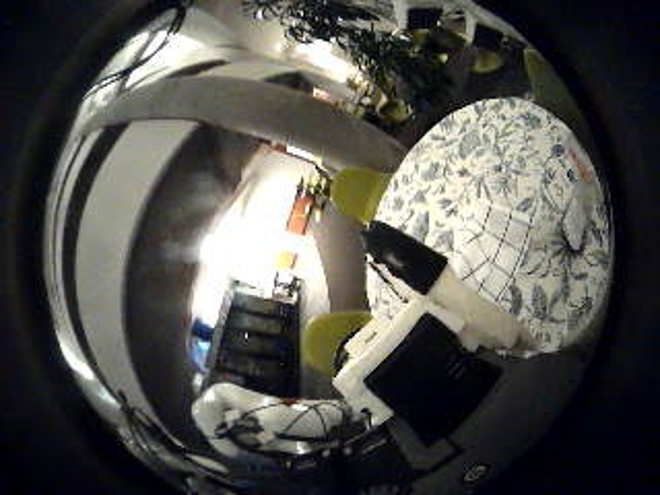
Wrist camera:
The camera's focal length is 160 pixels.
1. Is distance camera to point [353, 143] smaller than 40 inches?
No
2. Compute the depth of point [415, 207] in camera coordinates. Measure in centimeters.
Estimated at 53.4 centimeters.
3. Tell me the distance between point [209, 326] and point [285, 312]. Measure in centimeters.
Around 198.3 centimeters.
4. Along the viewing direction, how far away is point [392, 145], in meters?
Roughly 1.572 meters.
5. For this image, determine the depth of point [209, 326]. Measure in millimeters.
Close to 2905 millimeters.
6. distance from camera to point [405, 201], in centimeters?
Estimated at 59.7 centimeters.
